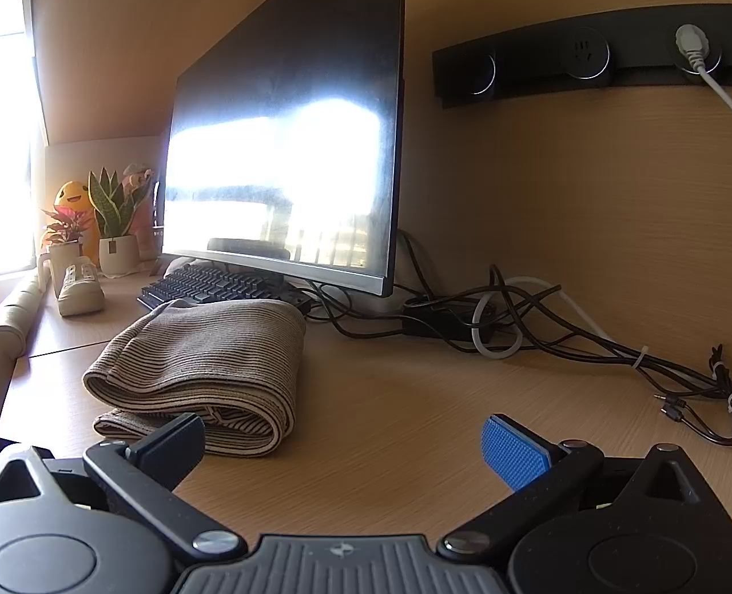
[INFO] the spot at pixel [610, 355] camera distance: 38.8 centimetres.
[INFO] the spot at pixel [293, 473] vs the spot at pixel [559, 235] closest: The spot at pixel [293, 473].
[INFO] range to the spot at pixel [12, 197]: 245.3 centimetres.
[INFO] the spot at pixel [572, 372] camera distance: 38.3 centimetres.
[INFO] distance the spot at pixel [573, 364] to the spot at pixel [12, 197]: 369.0 centimetres.
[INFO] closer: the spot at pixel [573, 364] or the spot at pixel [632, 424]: The spot at pixel [632, 424].
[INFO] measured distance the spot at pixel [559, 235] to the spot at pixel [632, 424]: 22.5 centimetres.
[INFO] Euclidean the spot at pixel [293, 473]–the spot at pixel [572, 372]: 28.2 centimetres.
